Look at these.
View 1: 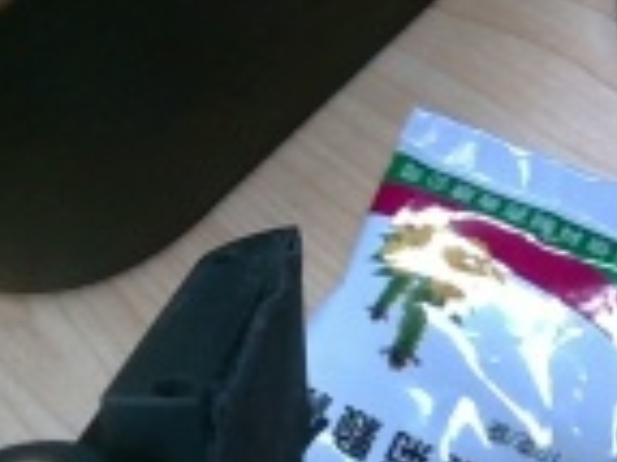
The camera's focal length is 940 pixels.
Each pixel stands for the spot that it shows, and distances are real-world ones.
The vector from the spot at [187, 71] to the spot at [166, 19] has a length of one centimetre.
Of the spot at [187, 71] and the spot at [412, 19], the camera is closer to the spot at [187, 71].
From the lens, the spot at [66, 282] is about eighteen centimetres away.
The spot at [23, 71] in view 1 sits fourteen centimetres from the camera.
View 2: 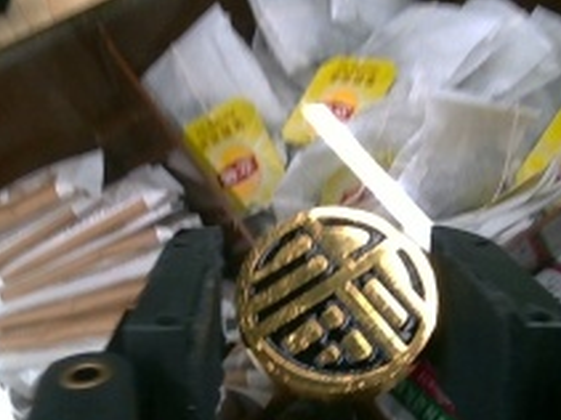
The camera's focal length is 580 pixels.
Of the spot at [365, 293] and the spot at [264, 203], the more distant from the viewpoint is the spot at [264, 203].
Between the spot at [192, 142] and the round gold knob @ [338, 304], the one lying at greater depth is the spot at [192, 142].
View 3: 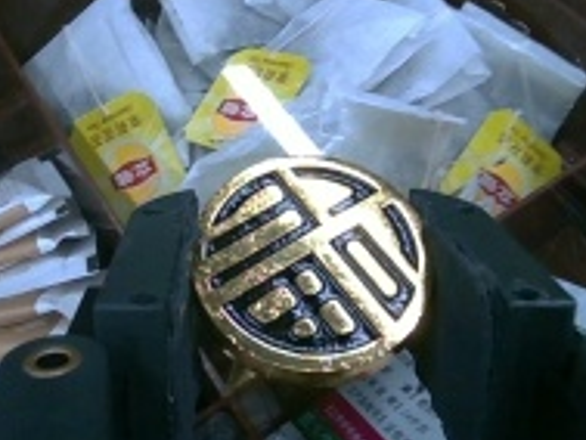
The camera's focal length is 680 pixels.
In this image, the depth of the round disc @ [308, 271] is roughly nine centimetres.
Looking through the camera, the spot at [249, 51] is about eighteen centimetres away.
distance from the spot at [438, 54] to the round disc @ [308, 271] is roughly ten centimetres
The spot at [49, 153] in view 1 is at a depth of fifteen centimetres.
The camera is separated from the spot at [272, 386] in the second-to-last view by twelve centimetres.
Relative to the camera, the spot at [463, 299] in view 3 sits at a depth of eight centimetres.
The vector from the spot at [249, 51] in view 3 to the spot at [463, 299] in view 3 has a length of twelve centimetres.
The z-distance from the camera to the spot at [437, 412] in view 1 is fifteen centimetres.
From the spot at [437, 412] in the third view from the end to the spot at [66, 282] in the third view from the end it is eight centimetres.
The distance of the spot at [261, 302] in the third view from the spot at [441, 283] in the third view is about two centimetres.
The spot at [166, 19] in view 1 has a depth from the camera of fifteen centimetres.
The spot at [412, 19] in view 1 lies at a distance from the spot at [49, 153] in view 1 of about eight centimetres.
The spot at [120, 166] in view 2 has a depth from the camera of eighteen centimetres.
